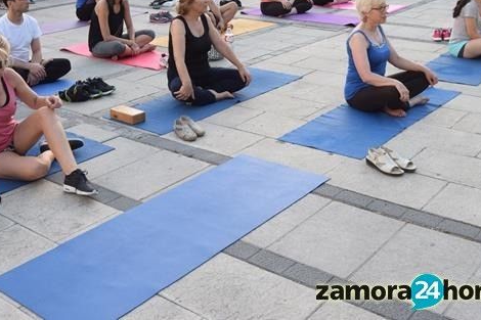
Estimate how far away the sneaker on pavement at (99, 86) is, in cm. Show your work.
Opposite edges: (87, 78), (111, 94)
Physical size: about 27.2 cm
Apparent size = sqrt((111 - 87)^2 + (94 - 78)^2) = 29 px
Focal length: about 690 px
Distance = focal length * physical size / apparent size = 690 * 27.2 / 29 = 647.2 cm
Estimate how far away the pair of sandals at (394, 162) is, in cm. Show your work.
Opposite edges: (369, 149), (412, 172)
Physical size: about 33.2 cm
Apparent size = sqrt((412 - 369)^2 + (172 - 149)^2) = 49 px
Distance = focal length * physical size / apparent size = 690 * 33.2 / 49 = 467.5 cm
